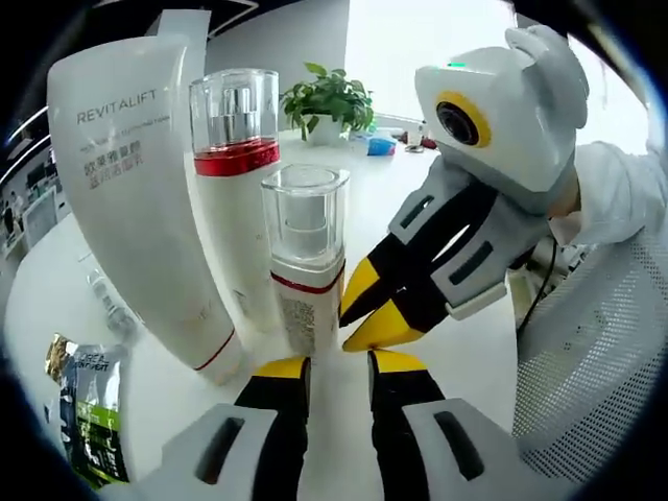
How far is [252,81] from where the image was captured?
0.241ft

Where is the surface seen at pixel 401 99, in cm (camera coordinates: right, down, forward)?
(62.6, -150.4, 176.4)

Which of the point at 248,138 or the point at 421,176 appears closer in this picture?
the point at 248,138

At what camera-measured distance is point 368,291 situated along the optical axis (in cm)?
12.6

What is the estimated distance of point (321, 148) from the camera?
2.362 ft

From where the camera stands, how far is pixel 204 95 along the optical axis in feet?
0.203

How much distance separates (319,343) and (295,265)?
0.063 m

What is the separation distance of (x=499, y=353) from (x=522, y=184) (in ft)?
0.502

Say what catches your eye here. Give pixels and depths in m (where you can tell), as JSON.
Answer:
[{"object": "white round table", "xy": [459, 355], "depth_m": 0.142}, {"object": "tall white bottle", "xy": [239, 189], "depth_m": 0.088}, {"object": "white Revitalift tube", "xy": [136, 209]}, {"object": "small pump bottle", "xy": [305, 262], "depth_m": 0.087}, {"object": "green sachet", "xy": [94, 418]}, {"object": "potted plant", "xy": [332, 102], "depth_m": 0.662}]

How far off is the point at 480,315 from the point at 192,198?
0.478m

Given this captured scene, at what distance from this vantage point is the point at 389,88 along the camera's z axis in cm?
174.1

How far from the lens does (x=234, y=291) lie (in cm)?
12.9

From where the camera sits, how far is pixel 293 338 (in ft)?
0.401

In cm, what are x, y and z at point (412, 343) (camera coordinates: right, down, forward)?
(5.7, 7.1, 15.3)

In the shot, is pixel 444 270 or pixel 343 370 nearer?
pixel 444 270

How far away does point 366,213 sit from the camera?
0.323 metres

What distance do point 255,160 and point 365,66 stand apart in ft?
8.128

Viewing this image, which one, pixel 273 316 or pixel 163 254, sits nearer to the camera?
pixel 163 254
